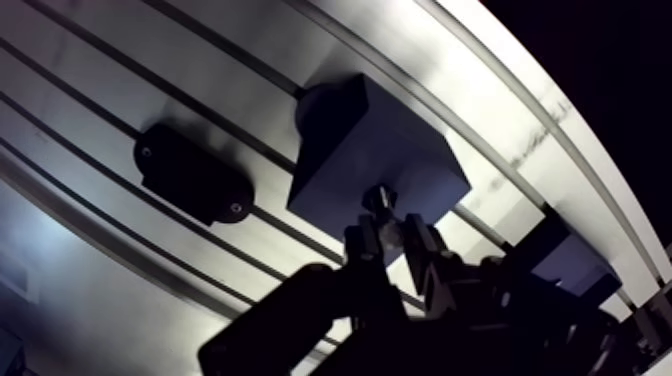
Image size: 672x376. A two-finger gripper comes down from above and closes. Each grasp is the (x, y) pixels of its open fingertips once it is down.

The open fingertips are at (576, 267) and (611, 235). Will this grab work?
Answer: Yes

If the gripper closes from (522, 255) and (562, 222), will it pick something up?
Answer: No

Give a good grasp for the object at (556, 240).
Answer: [[580, 257], [599, 237]]

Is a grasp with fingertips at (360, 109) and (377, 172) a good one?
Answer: No

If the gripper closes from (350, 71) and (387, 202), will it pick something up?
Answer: Yes

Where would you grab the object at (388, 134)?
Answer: [[351, 74], [383, 200]]

